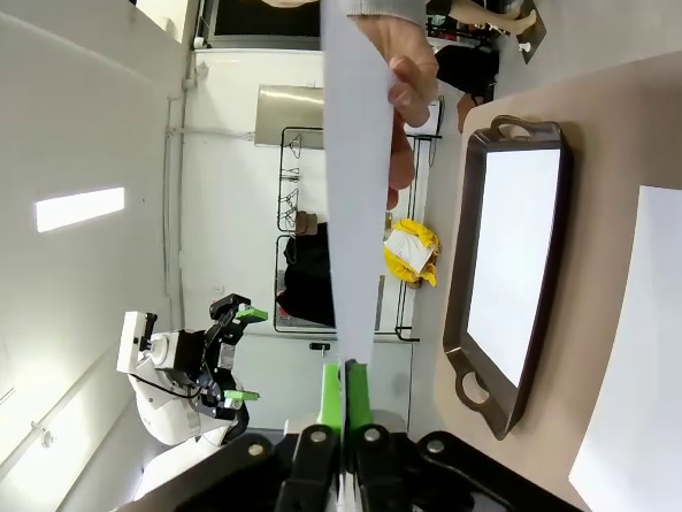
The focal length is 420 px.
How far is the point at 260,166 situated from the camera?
3094 millimetres

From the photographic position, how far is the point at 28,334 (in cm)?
147.8

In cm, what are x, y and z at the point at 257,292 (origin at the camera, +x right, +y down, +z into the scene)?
(-66.1, 28.9, 325.1)

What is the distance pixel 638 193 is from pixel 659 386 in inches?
5.46

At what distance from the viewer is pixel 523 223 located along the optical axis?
461 mm

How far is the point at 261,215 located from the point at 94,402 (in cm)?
180.4

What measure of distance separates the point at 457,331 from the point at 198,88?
304.5cm

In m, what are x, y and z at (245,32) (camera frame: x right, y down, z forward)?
(-0.738, -1.754, 2.920)

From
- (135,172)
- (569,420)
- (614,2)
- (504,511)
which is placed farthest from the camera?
(135,172)

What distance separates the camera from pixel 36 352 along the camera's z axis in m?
1.524

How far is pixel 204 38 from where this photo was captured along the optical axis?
290.5 cm

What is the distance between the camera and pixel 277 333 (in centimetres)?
314.4

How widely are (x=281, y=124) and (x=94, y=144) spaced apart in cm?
146.4

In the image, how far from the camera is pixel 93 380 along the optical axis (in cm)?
196.5

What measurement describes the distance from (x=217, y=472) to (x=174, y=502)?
1.3 centimetres

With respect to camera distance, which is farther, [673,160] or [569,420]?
[569,420]

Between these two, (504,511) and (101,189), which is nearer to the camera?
(504,511)

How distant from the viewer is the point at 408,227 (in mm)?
2963

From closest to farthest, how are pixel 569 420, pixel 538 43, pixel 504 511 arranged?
pixel 504 511, pixel 569 420, pixel 538 43

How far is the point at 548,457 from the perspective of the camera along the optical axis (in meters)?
0.342

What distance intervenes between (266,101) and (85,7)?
163.3 centimetres

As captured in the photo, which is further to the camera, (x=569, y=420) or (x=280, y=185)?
(x=280, y=185)

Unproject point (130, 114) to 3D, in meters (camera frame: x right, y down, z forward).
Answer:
(-1.266, -0.863, 2.224)
